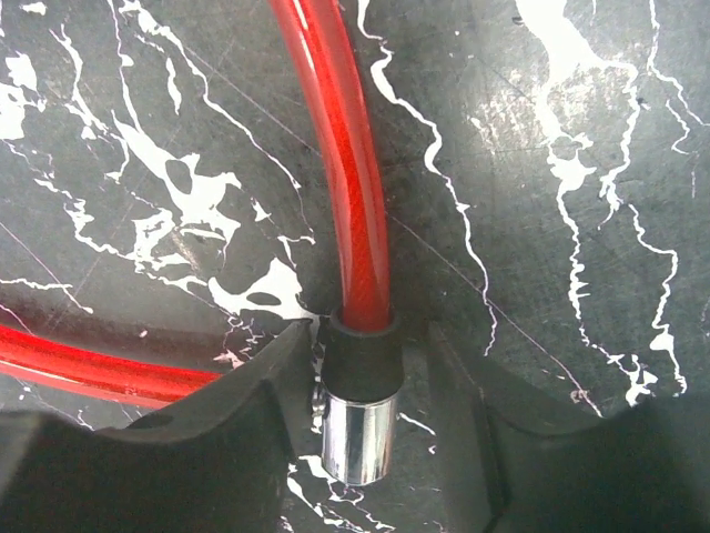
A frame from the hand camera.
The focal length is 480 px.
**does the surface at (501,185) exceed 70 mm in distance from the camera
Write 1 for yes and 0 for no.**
1

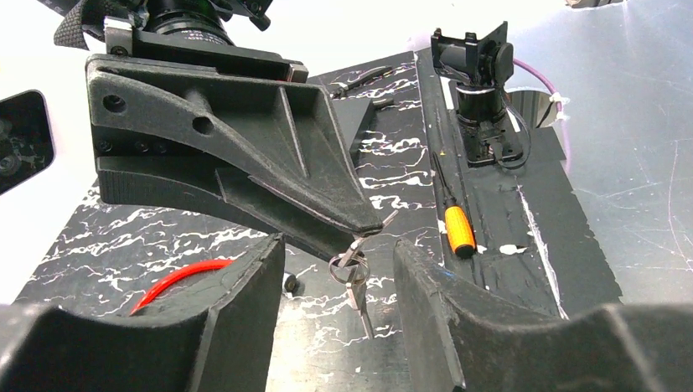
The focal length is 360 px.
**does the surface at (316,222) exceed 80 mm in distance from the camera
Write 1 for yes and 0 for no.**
1

